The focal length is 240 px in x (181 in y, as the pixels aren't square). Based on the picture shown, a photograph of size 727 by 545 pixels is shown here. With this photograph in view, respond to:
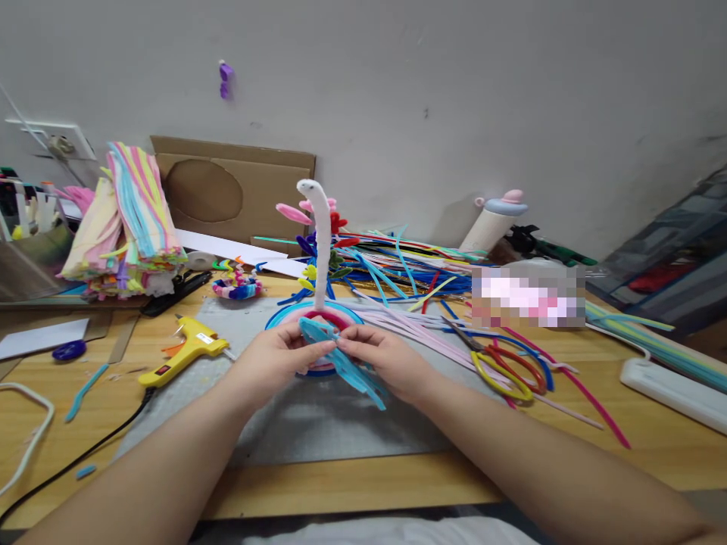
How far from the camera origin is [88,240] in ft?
0.98

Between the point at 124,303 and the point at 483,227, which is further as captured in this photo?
the point at 483,227

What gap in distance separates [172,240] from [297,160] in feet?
0.97

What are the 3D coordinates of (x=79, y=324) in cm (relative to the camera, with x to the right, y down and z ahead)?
(-44.8, 11.0, 31.9)

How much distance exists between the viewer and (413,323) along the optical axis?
0.43 meters

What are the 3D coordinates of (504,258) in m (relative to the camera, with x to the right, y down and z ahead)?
(0.345, -0.046, 0.662)

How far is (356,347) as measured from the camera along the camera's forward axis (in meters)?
0.26

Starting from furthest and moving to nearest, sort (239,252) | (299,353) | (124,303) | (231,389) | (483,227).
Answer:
(483,227) → (239,252) → (124,303) → (299,353) → (231,389)

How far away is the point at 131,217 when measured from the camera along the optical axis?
33.4 cm

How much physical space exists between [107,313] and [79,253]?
0.15 meters

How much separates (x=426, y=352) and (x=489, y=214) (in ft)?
1.43

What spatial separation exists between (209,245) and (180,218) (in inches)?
3.95

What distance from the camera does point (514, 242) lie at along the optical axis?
2.116ft

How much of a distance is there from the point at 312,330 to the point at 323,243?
13.5cm

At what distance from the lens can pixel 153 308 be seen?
358mm

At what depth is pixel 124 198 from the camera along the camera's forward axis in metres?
0.34

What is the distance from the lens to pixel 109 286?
30.8cm

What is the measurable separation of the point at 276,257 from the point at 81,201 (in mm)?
384

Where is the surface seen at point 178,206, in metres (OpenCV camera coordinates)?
(-0.399, -0.187, 0.464)

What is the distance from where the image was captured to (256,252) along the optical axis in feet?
1.73

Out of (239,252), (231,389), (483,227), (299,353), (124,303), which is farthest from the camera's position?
(483,227)

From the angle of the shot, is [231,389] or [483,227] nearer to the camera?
[231,389]
